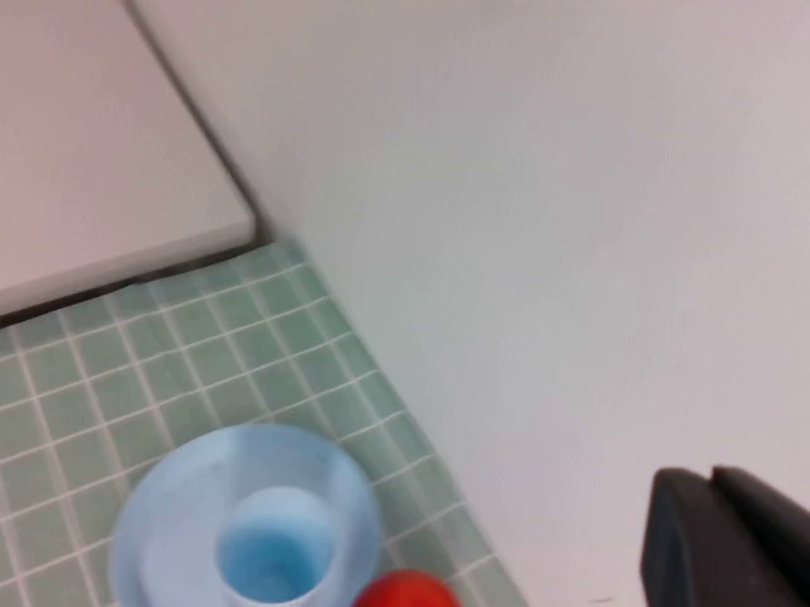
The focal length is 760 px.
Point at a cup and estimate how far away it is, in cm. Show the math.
Position in the image: (272, 557)
Edges: (231, 516), (325, 574)
Size in pixels = sqrt((325 - 231)**2 + (574 - 516)**2) = 110 px
Actual size ~ 8.2 cm
Distance = focal length * actual size / size in pixels = 760 * 8.2 / 110 = 56.7 cm
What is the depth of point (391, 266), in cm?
60.1
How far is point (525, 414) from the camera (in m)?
0.499
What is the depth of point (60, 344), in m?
0.682
